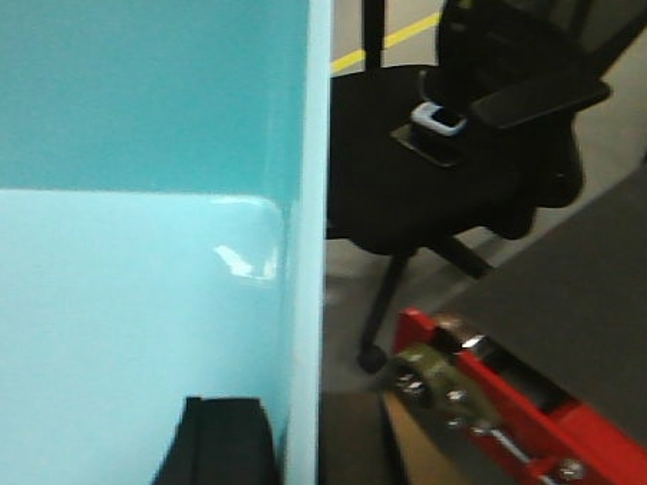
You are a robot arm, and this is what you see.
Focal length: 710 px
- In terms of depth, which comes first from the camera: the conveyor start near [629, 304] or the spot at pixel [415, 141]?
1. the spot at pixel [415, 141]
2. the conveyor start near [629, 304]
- 2.
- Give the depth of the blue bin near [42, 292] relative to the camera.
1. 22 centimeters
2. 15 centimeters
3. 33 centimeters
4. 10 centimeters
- 1.
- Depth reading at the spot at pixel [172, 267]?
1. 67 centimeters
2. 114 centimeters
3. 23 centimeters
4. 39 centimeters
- 3.
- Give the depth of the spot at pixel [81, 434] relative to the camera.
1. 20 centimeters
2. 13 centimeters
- 1.
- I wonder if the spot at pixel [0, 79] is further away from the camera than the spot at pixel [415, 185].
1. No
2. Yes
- 1.
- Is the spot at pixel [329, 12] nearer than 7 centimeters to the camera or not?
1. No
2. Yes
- 1.
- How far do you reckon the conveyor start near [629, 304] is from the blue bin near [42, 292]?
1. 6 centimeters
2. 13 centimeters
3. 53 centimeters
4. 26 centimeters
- 3.
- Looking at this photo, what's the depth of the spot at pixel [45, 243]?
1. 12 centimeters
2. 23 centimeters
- 2.
